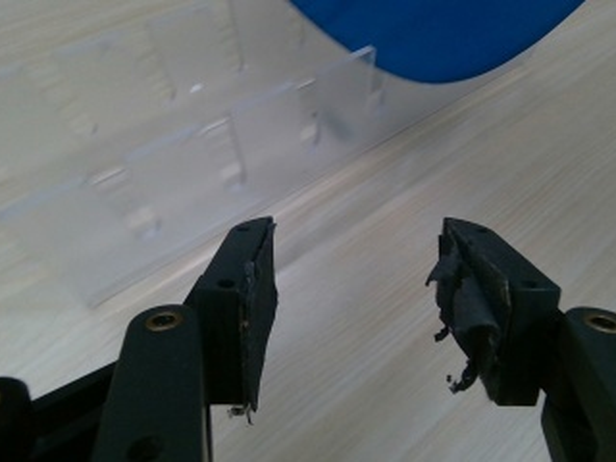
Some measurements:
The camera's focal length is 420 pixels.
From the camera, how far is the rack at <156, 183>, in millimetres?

148 mm

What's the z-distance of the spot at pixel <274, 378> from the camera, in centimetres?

16.2 cm

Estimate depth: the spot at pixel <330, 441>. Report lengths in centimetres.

15.0 cm

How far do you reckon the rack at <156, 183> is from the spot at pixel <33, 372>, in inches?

3.5 in

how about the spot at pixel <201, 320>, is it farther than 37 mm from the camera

yes

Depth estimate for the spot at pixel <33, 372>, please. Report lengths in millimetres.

162 mm

